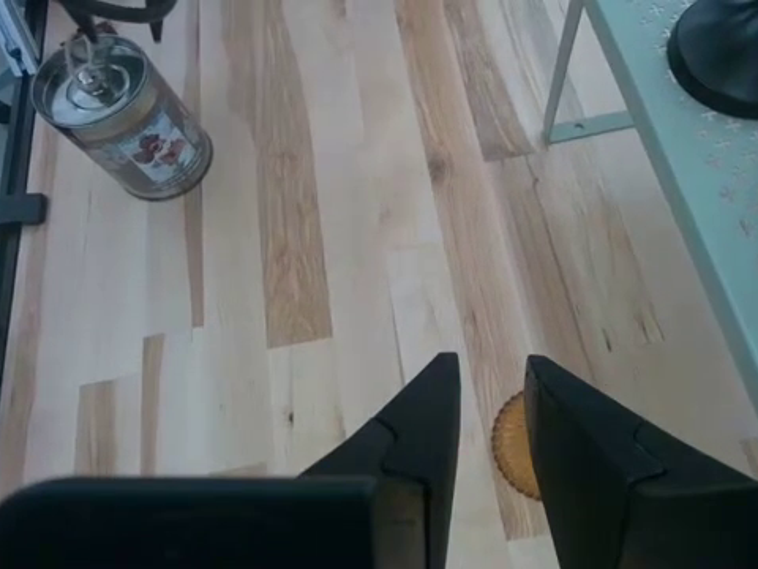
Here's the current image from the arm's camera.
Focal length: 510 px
How far would my fingertips travel in a straight line to get to the black stemmed holder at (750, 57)? Answer in mm.
Answer:
194 millimeters
